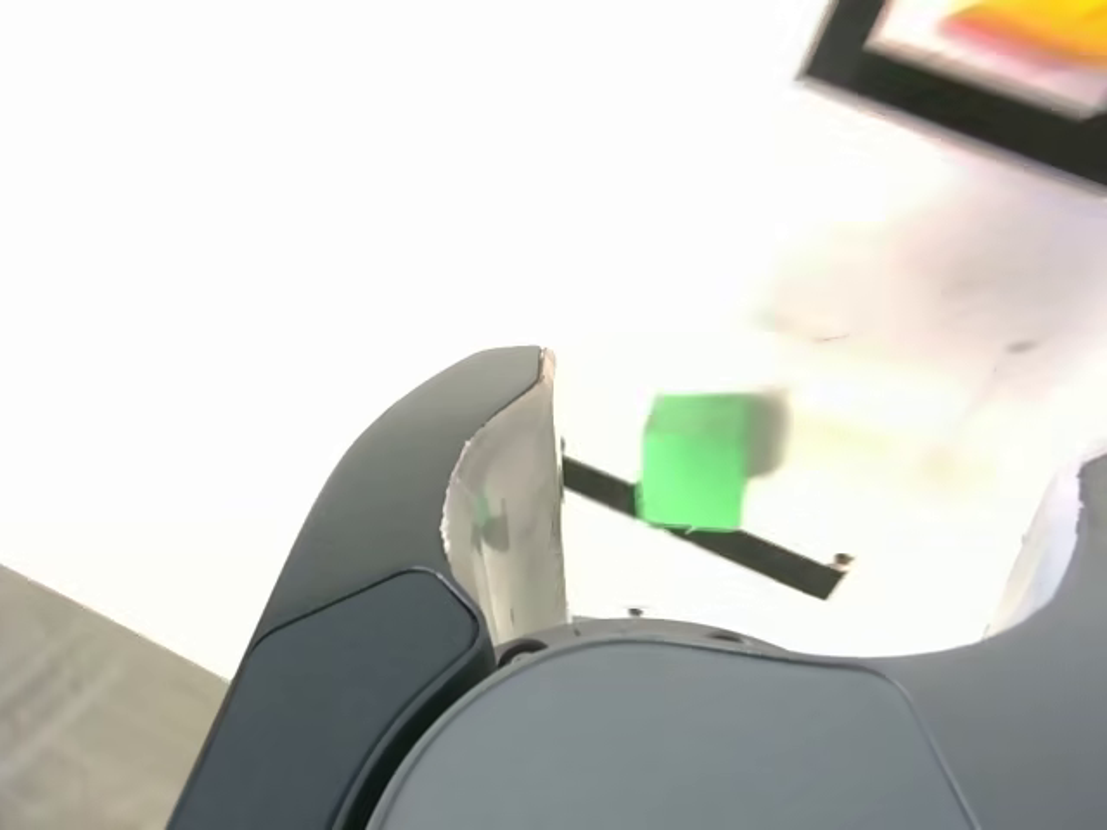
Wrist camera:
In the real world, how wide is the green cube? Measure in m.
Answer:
0.039 meters
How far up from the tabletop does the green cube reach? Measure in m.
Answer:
0.039 meters
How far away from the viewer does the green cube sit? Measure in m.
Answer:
0.252 meters
